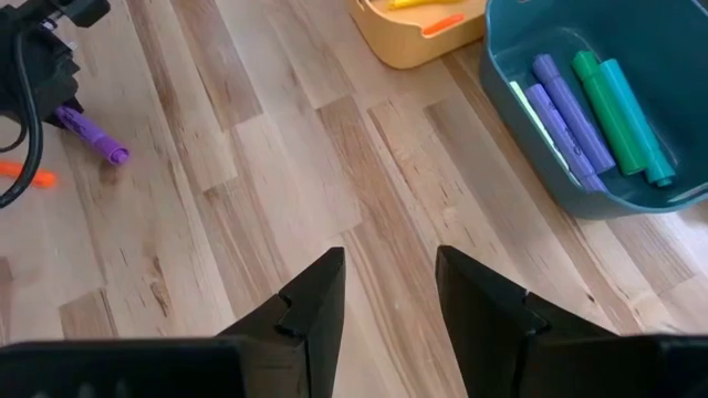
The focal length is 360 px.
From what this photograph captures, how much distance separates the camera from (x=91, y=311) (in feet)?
0.96

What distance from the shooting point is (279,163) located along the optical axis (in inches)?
12.85

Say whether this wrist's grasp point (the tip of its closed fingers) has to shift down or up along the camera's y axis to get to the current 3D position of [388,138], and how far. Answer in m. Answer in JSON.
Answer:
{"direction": "up", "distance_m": 0.074}

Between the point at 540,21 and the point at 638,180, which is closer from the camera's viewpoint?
the point at 638,180

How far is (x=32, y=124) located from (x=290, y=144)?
0.18 metres

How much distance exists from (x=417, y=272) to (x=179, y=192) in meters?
0.22

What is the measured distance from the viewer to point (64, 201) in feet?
1.05

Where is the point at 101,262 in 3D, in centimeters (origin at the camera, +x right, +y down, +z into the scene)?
(-22.1, 5.5, 30.5)

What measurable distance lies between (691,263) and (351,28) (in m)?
0.37

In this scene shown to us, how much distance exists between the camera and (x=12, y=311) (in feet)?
0.97

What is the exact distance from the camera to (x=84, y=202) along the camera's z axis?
1.053 feet

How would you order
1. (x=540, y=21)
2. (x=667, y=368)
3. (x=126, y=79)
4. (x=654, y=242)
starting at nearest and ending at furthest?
(x=667, y=368) < (x=654, y=242) < (x=540, y=21) < (x=126, y=79)

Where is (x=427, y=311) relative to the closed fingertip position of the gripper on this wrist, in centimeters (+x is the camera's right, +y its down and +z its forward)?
(4.4, 7.1, 17.6)

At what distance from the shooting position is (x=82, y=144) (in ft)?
1.11

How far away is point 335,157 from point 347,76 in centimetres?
8.6

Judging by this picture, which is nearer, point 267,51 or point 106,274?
point 106,274

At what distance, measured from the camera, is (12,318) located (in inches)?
11.54

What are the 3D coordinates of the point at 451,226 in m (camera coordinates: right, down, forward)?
(0.078, 0.023, 0.305)

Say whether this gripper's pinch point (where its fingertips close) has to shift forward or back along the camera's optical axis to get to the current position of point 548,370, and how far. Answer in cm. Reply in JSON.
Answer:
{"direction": "back", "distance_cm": 5.6}

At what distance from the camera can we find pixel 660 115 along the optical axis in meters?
0.31

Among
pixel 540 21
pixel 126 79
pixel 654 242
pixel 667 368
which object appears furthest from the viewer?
pixel 126 79

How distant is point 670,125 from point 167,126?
1.489ft

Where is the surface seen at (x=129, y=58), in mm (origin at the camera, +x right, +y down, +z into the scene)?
(-236, -145, 365)

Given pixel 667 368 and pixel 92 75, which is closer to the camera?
pixel 667 368

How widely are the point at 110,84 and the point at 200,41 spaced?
10.0 centimetres

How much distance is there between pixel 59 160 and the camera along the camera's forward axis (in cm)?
33.4

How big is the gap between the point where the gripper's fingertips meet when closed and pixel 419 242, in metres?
0.20
